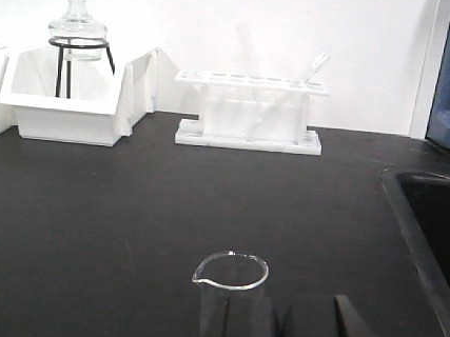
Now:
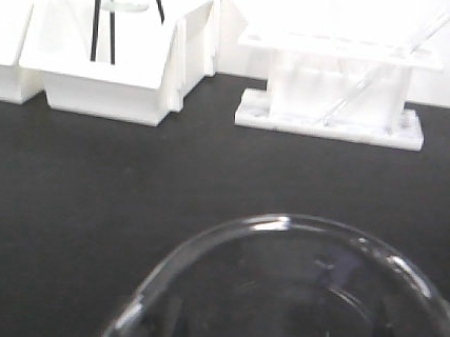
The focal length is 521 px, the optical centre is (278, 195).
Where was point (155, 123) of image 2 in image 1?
[111, 144]
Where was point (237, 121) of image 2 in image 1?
[177, 141]
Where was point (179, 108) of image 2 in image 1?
[129, 134]
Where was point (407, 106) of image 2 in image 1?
[309, 128]
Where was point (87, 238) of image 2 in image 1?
[73, 214]
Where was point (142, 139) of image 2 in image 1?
[102, 156]
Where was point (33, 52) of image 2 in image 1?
[8, 92]
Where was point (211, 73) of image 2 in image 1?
[151, 110]
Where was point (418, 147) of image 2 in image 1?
[318, 153]
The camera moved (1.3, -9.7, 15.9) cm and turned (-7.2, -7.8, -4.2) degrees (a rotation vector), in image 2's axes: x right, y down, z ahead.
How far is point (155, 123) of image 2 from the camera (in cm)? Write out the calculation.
Same point in image 1: (111, 144)
Lens distortion: small
Without the rotation = (111, 144) rotated by (7.2, 7.8, 4.2) degrees = (190, 70)
Shift in y = 70 − 123 = -53 px
Pixels from centre = 70 − 195 = -125 px
Depth = (focal length × move down − pixels from centre × move ahead) ÷ shift = (521 × (-9.7) − (-125) × 15.9) ÷ (-53) = (-5053.7 − (-1987.5)) ÷ (-53) = -3066.2 ÷ (-53) = 57.9 cm
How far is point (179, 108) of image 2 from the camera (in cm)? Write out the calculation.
Same point in image 1: (129, 134)
Lens distortion: small
Without the rotation = (129, 134) rotated by (7.2, 7.8, 4.2) degrees = (208, 61)
Shift in y = 61 − 108 = -47 px
Pixels from centre = 61 − 195 = -134 px
Depth = (focal length × move down − pixels from centre × move ahead) ÷ shift = (521 × (-9.7) − (-134) × 15.9) ÷ (-47) = (-5053.7 − (-2130.6)) ÷ (-47) = -2923.1 ÷ (-47) = 62.2 cm
